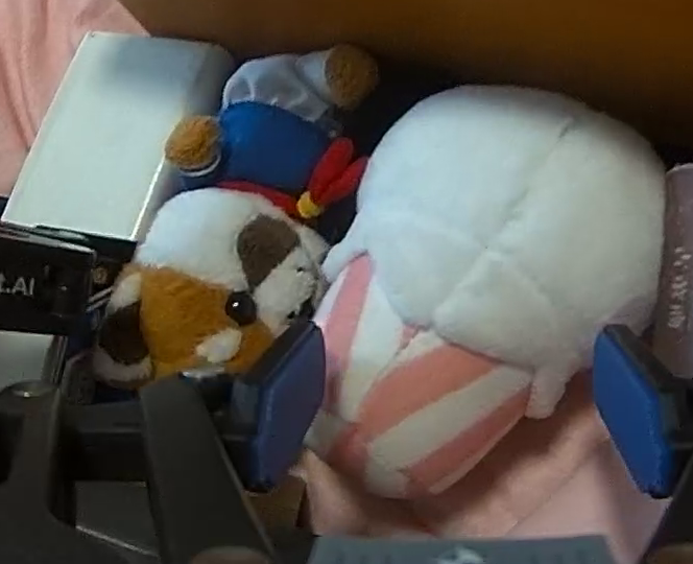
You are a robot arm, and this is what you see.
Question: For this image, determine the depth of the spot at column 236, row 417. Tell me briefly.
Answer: Depth: 10.4 cm.

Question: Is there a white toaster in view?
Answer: no

